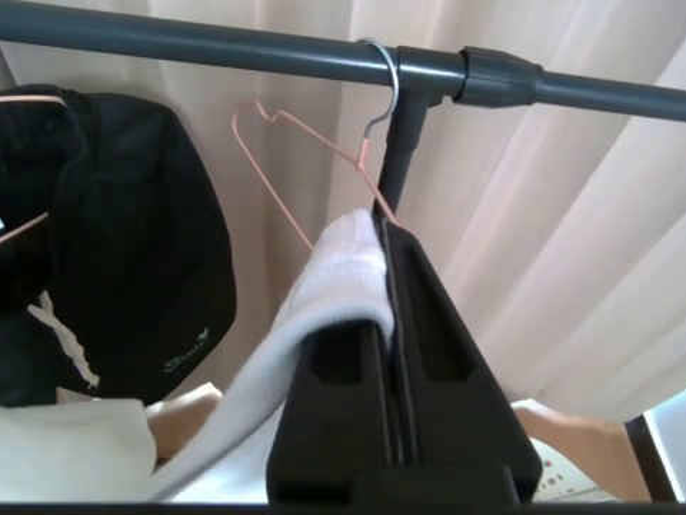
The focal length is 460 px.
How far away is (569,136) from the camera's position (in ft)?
2.059

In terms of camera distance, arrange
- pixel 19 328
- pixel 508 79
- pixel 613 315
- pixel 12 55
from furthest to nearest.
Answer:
pixel 613 315 → pixel 12 55 → pixel 19 328 → pixel 508 79

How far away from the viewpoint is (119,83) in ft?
1.846

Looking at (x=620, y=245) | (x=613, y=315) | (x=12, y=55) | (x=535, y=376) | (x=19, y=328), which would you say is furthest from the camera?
(x=535, y=376)

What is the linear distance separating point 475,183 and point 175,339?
49.4cm

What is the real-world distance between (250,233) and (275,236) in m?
0.042

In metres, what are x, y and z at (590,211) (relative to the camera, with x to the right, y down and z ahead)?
(0.393, -0.074, 0.734)

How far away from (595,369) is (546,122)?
81.6 centimetres

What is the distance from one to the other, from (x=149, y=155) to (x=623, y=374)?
1.233m

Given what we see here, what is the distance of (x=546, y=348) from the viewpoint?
108.9 centimetres

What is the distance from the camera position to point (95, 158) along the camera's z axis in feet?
1.445

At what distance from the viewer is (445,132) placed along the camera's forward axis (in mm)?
628

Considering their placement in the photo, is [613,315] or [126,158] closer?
[126,158]

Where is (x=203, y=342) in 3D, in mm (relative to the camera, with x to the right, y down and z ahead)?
(-220, 134, 727)

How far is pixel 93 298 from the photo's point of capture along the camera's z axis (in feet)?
1.674

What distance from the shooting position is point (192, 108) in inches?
23.45

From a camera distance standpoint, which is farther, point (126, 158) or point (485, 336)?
point (485, 336)

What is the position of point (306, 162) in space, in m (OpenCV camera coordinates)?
(-0.052, -0.137, 0.664)

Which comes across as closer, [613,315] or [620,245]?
[620,245]

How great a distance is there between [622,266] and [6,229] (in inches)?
36.53

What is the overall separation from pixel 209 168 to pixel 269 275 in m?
0.277

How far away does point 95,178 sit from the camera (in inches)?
17.66

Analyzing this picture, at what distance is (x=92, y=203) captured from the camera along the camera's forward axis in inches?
18.03
